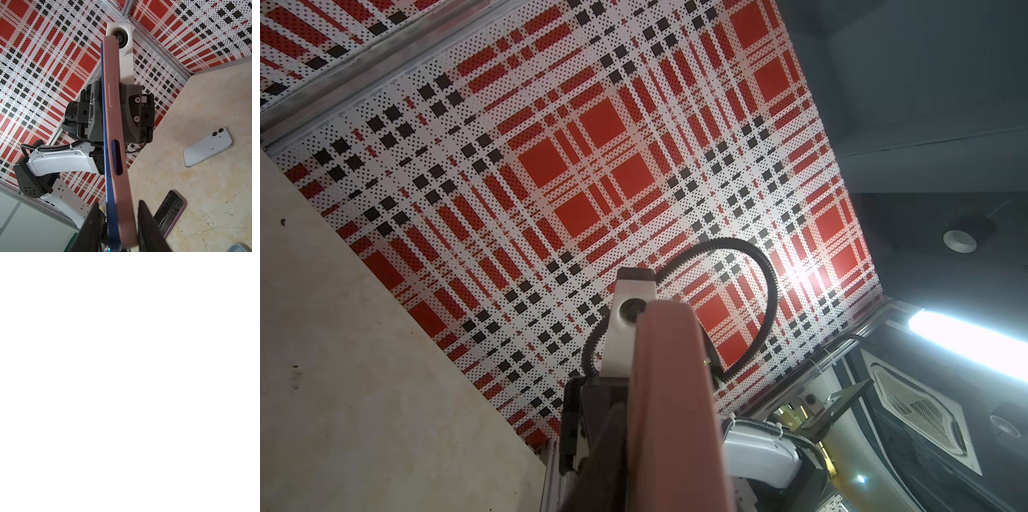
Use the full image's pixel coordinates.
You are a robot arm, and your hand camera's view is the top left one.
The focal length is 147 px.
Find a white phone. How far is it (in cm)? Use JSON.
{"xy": [208, 147], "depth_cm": 43.2}
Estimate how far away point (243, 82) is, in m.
0.463
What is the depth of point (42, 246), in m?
0.877
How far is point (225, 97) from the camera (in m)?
0.490
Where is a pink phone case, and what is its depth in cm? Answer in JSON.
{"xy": [116, 126], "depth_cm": 9.3}
